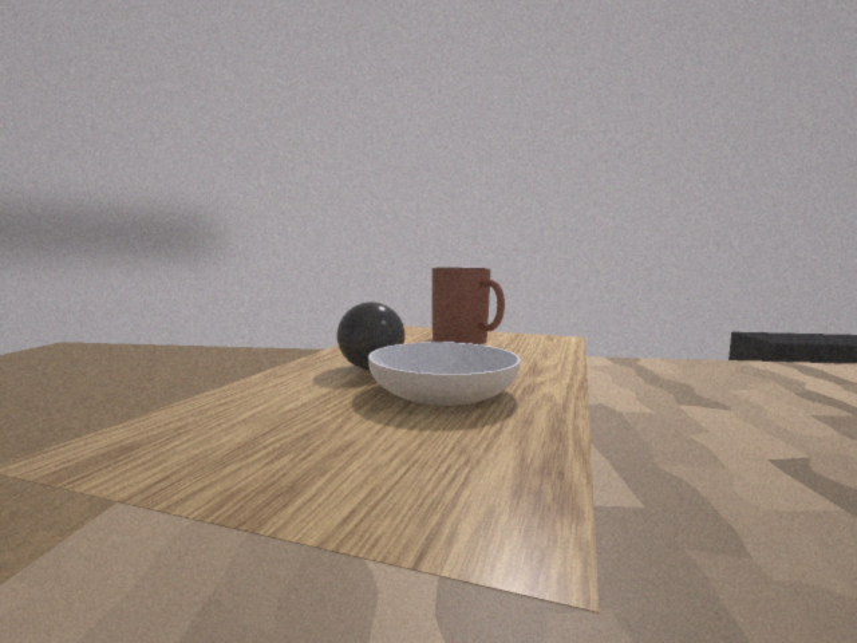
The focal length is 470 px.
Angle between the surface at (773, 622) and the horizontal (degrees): 0°
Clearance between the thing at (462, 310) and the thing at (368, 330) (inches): 5 in
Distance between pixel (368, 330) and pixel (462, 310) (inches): 8 in
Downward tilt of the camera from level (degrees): 8°
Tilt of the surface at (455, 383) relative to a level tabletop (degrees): 80°
